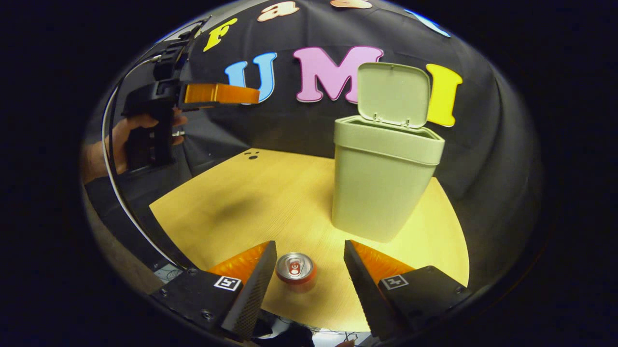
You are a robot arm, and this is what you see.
<question>Where along the depth axis is the light wooden tabletop @ x=256, y=193, counting from the camera? (in cm)</question>
<answer>Around 52.0 centimeters.</answer>
<question>Say whether the surface at x=280, y=159 is located less than 36 centimeters from the camera that shot this.</question>
<answer>Nope.</answer>
<question>Compute the depth of the upright red aluminium pop can @ x=295, y=268 in camera coordinates. (in cm)</question>
<answer>Around 17.6 centimeters.</answer>
<question>camera to the surface at x=183, y=203 distance pls
(in cm)</question>
<answer>Around 44.1 centimeters.</answer>
<question>quick check: the surface at x=341, y=291 or the surface at x=210, y=169 closer to cam?</question>
<answer>The surface at x=341, y=291.</answer>
<question>Can you tell if the surface at x=230, y=185 is more than 30 centimeters away from the camera?</question>
<answer>Yep.</answer>
